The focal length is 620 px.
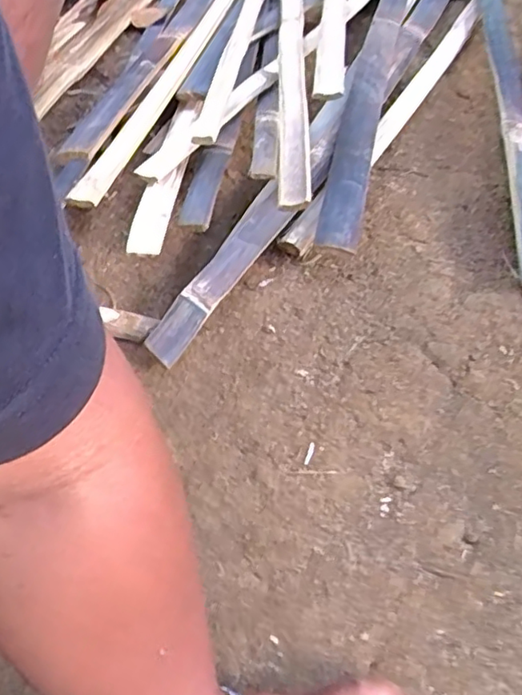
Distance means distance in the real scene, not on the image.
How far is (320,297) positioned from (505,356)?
0.160 metres

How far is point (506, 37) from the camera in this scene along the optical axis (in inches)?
31.44

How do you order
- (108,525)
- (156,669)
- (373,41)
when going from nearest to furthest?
1. (108,525)
2. (156,669)
3. (373,41)

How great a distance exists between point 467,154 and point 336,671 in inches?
21.07

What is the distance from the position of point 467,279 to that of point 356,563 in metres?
0.276

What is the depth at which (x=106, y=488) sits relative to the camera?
19.7 cm

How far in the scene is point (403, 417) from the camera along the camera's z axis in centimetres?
48.7

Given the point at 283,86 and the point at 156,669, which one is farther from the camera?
the point at 283,86

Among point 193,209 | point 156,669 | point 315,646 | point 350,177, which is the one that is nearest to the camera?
point 156,669

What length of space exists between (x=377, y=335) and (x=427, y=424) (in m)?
0.089

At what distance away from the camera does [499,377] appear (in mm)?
504

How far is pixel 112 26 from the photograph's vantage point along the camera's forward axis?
2.630 ft

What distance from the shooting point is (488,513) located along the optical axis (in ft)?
1.459

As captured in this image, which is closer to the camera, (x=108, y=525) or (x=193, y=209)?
(x=108, y=525)

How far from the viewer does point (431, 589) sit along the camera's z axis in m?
0.418

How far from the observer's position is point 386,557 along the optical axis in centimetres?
43.1

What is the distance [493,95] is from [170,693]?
2.374 ft

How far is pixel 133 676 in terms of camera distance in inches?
9.58

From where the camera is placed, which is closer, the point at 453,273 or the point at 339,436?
the point at 339,436

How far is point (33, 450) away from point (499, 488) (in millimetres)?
370

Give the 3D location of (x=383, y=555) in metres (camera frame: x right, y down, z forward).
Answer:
(0.082, 0.141, 0.432)

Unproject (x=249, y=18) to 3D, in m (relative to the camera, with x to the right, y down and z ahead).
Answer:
(-0.014, -0.387, 0.715)

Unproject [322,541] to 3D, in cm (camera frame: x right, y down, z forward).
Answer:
(4.2, 13.4, 43.7)
